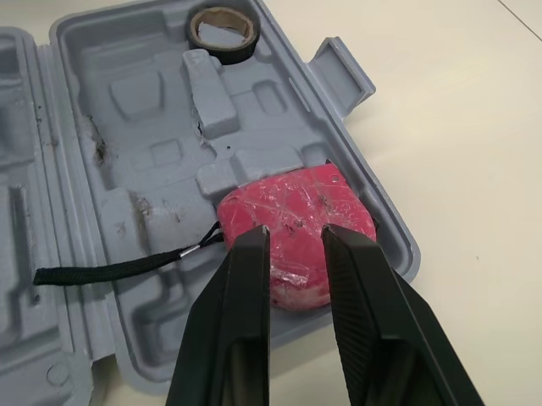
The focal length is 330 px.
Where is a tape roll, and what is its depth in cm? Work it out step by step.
Location: (221, 17)
Endpoints: (191, 17), (254, 49)
Size in pixels = √((254 − 191)² + (49 − 17)²) = 71 px
Real size ≈ 4.3 cm
Distance = focal length × real size ÷ size in pixels = 330 × 4.3 ÷ 71 = 20.0 cm
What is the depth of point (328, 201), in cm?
13.4
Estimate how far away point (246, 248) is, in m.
0.081
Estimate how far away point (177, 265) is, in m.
0.136
